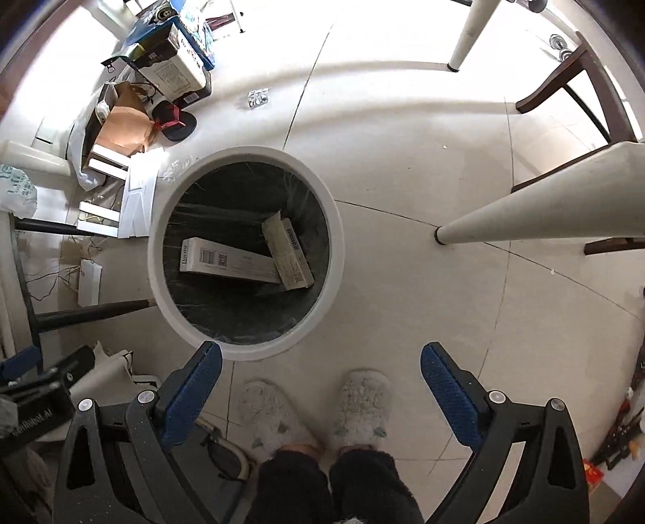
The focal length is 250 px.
1. How wide is the long white toothpaste box at column 202, row 255, for grasping purposes? Use millimeters. No need to be exact.
45 millimeters
2. Please tell me the depth of the long white toothpaste box at column 202, row 255 as seen from the camera. Use millimeters. No need to be exact.
309 millimeters
